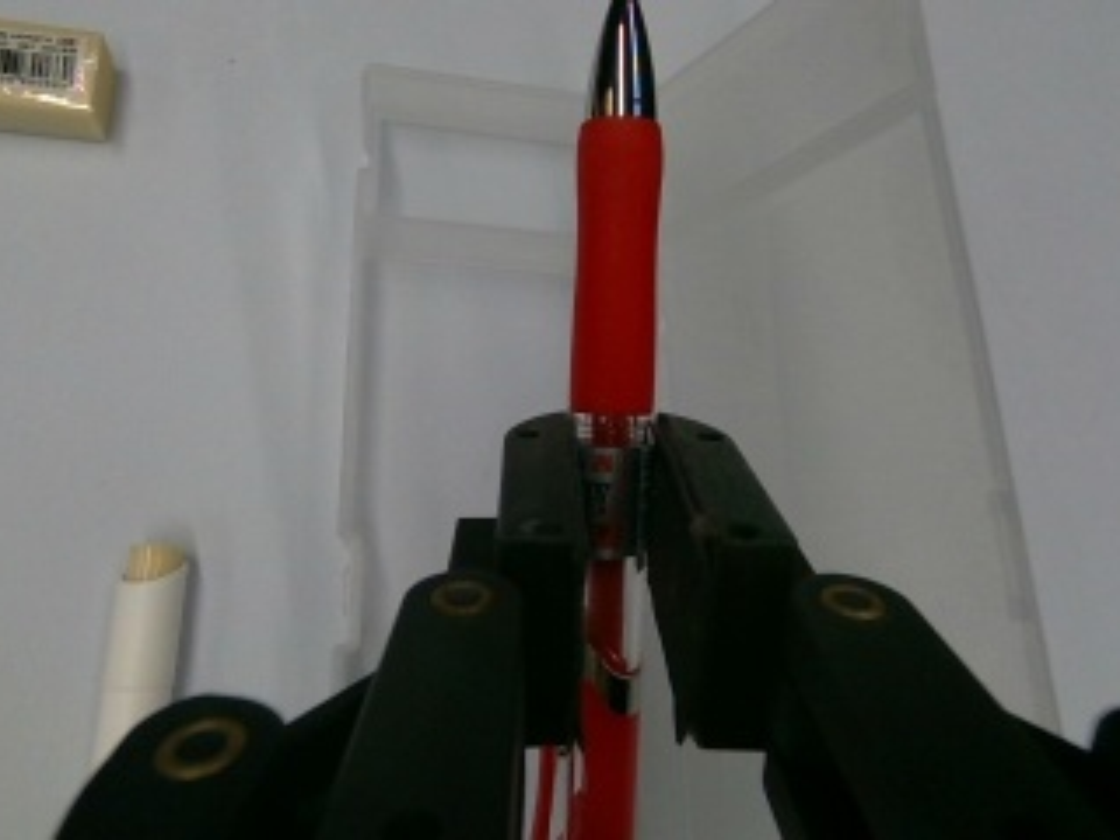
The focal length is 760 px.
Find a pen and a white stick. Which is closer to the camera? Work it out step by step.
Pen: pixel (617, 285), depth ≈ 9.2 cm
White stick: pixel (148, 645), depth ≈ 14.9 cm
Compare the depths: 9.2 < 14.9
Closer: pen
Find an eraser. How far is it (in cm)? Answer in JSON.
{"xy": [29, 71], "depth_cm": 17.2}
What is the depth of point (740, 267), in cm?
17.2
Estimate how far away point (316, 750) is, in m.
0.060
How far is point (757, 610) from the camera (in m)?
0.069
